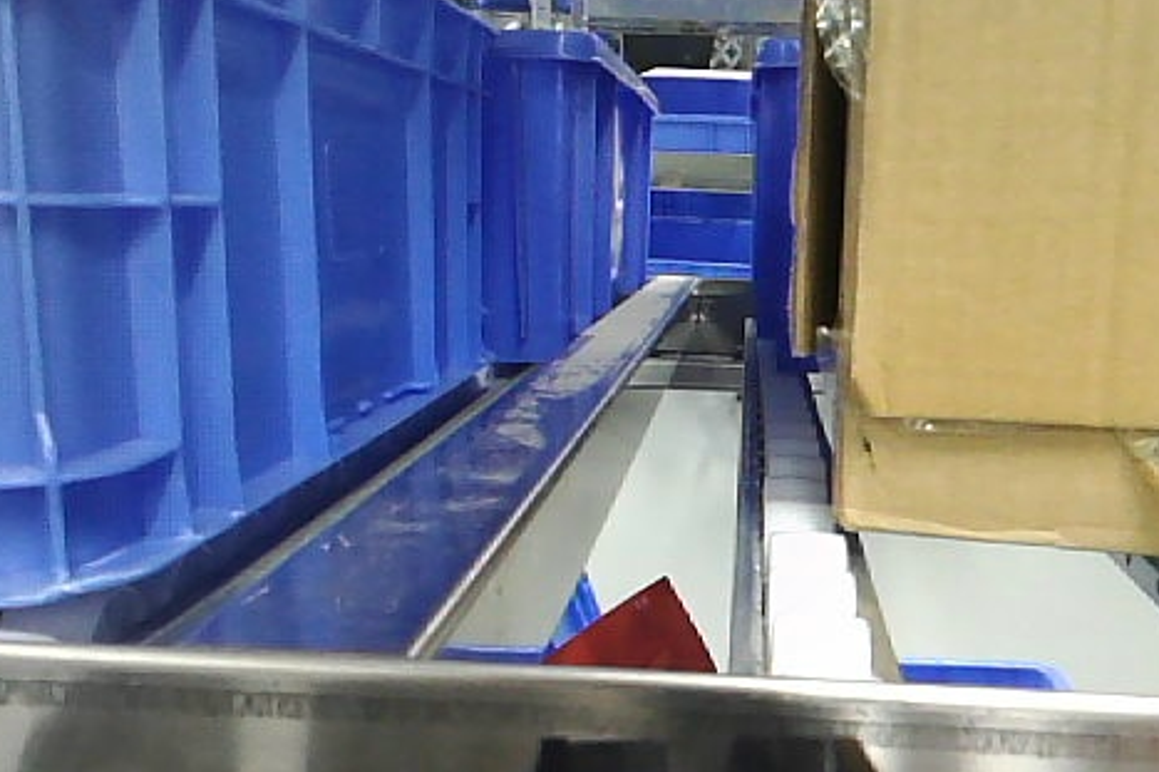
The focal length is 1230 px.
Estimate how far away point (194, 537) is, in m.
0.298
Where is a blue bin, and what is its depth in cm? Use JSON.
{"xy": [567, 170], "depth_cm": 67.5}
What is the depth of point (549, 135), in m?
0.646
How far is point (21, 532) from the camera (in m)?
0.246
